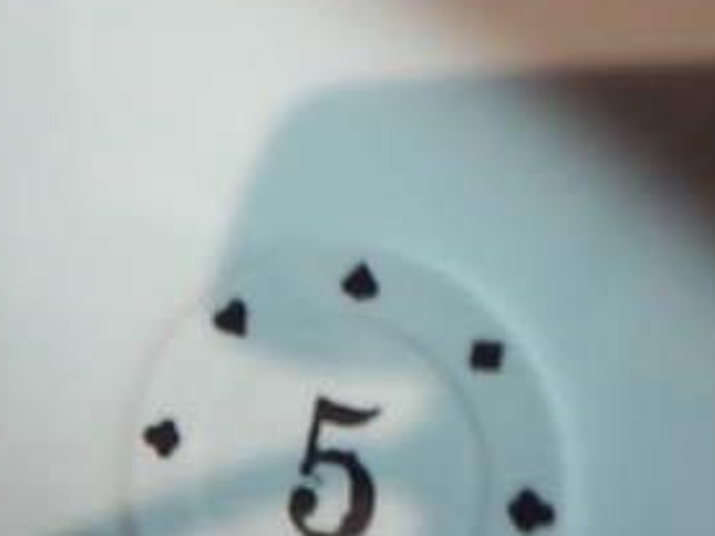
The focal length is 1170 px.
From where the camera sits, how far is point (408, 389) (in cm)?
10.4

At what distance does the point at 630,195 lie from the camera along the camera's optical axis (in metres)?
0.101

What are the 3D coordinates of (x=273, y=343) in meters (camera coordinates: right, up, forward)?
(-0.008, -0.007, 0.107)

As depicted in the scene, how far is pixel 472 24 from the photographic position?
0.106m

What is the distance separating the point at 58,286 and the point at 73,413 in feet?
0.040

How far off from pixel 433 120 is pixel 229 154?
1.9cm

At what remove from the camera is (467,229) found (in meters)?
0.104

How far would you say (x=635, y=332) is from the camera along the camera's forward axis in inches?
3.96

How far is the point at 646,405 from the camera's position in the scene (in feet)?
0.327

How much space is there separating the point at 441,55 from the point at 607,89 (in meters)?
0.015

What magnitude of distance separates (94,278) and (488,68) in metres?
0.042

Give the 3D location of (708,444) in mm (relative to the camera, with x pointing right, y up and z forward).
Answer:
(27, -13, 99)

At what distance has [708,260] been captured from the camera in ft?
0.327

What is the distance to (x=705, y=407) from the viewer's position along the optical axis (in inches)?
3.89

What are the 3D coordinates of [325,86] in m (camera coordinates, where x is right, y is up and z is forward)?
(-0.003, 0.017, 0.108)

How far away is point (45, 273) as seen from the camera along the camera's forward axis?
0.113m
